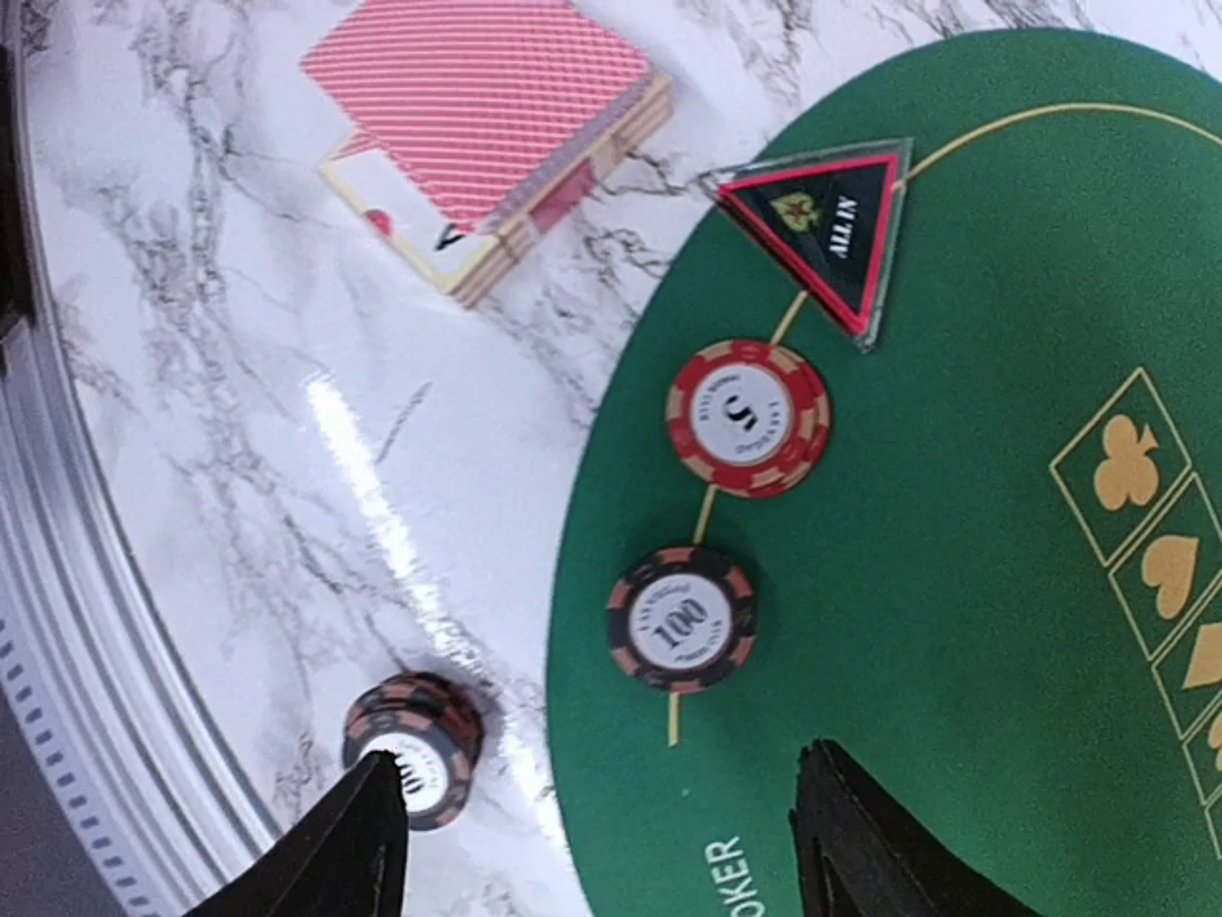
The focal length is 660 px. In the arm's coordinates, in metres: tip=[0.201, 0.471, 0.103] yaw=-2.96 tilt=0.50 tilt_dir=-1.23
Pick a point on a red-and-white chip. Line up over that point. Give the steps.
Red-and-white chip: at (749, 415)
Where the gripper would land: (625, 660)
Offset right in the picture ≈ 0.034 m
Offset up in the picture ≈ 0.065 m
Picture right, in the arm's axes = (cos(yaw), sin(yaw)) = (cos(-2.96), sin(-2.96)) = (-0.984, -0.181)
Picture up, in the arm's axes = (-sin(yaw), cos(yaw)) = (0.181, -0.984)
Move = offset right × picture right + offset up × picture up = 0.034 × (-0.984, -0.181) + 0.065 × (0.181, -0.984) = (-0.022, -0.070) m
Goal = tip + move = (0.201, 0.471) + (-0.022, -0.070) = (0.179, 0.401) m
Distance to move = √((-0.022)² + (-0.070)²) = 0.073 m
Lined up already (within 0.02 m)? 0.073 ≥ 0.02, so no
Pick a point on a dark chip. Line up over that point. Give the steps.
Dark chip: at (682, 618)
Where the gripper would land: (625, 660)
Offset right in the picture ≈ 0.015 m
Offset up in the picture ≈ 0.012 m
Picture right, in the arm's axes = (cos(yaw), sin(yaw)) = (cos(-2.96), sin(-2.96)) = (-0.984, -0.181)
Picture up, in the arm's axes = (-sin(yaw), cos(yaw)) = (0.181, -0.984)
Move = offset right × picture right + offset up × picture up = 0.015 × (-0.984, -0.181) + 0.012 × (0.181, -0.984) = (-0.013, -0.015) m
Goal = tip + move = (0.201, 0.471) + (-0.013, -0.015) = (0.188, 0.456) m
Distance to move = √((-0.013)² + (-0.015)²) = 0.01985 m
Lined up already (within 0.02 m)? 0.01985 < 0.02, so yes
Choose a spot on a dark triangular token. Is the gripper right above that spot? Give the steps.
Dark triangular token: at (821, 211)
Where the gripper would land: (625, 660)
Offset right in the picture ≈ 0.060 m
Offset up in the picture ≈ 0.125 m
Picture right, in the arm's axes = (cos(yaw), sin(yaw)) = (cos(-2.96), sin(-2.96)) = (-0.984, -0.181)
Picture up, in the arm's axes = (-sin(yaw), cos(yaw)) = (0.181, -0.984)
Move = offset right × picture right + offset up × picture up = 0.060 × (-0.984, -0.181) + 0.125 × (0.181, -0.984) = (-0.036, -0.134) m
Goal = tip + move = (0.201, 0.471) + (-0.036, -0.134) = (0.165, 0.337) m
Distance to move = √((-0.036)² + (-0.134)²) = 0.139 m
Lined up (within 0.02 m)? 0.139 ≥ 0.02, so no
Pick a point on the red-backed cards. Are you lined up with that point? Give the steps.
Red-backed cards: at (478, 96)
Where the gripper would land: (625, 660)
Offset right in the picture ≈ -0.036 m
Offset up in the picture ≈ 0.150 m
Picture right, in the arm's axes = (cos(yaw), sin(yaw)) = (cos(-2.96), sin(-2.96)) = (-0.984, -0.181)
Picture up, in the arm's axes = (-sin(yaw), cos(yaw)) = (0.181, -0.984)
Move = offset right × picture right + offset up × picture up = -0.036 × (-0.984, -0.181) + 0.150 × (0.181, -0.984) = (0.063, -0.141) m
Goal = tip + move = (0.201, 0.471) + (0.063, -0.141) = (0.264, 0.330) m
Distance to move = √(0.063² + (-0.141)²) = 0.154 m
Lined up (within 0.02 m)? 0.154 ≥ 0.02, so no
